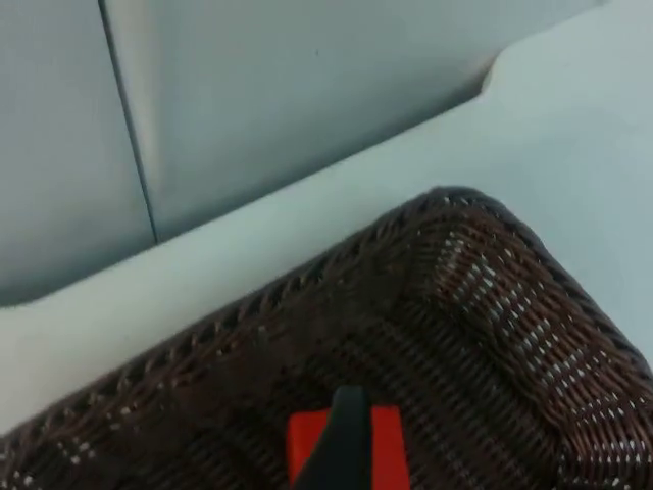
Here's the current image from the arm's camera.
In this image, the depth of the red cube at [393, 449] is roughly 27.0 centimeters.
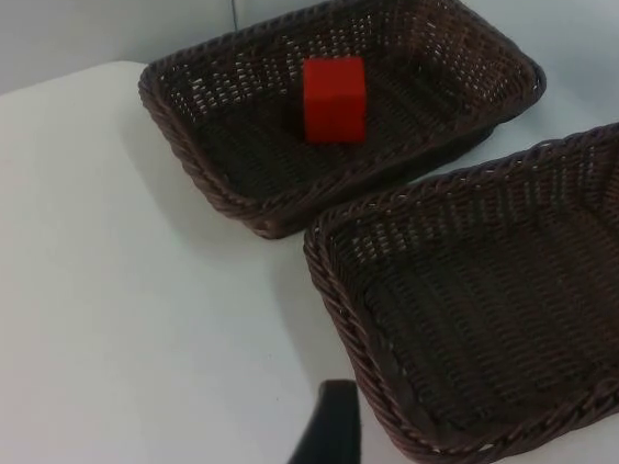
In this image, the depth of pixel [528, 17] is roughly 70.9 centimeters.
